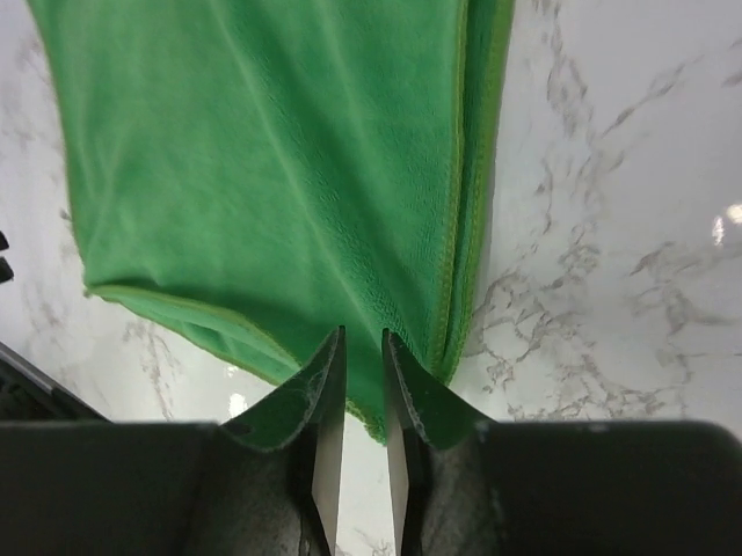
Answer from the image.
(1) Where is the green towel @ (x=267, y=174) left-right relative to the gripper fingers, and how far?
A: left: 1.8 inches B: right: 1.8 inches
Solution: A
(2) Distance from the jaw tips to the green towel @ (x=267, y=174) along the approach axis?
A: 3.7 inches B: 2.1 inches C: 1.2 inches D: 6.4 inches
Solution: A
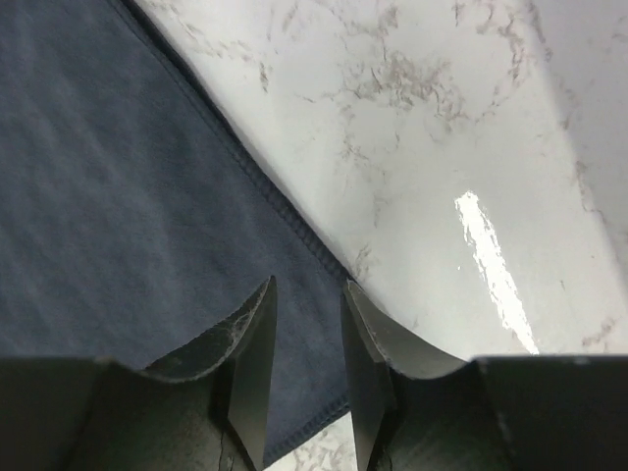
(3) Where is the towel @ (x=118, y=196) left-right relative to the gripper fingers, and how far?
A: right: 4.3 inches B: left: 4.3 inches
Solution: B
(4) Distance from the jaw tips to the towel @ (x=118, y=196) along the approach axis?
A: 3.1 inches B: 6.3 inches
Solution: A
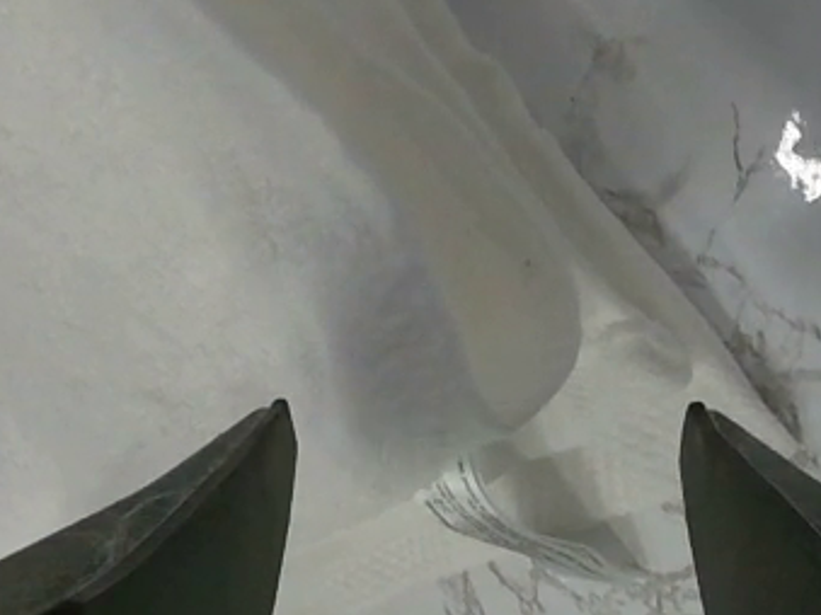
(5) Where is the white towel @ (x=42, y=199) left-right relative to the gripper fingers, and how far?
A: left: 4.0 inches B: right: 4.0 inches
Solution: A
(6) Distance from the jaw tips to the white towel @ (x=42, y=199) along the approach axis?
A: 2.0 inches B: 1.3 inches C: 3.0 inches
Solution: C
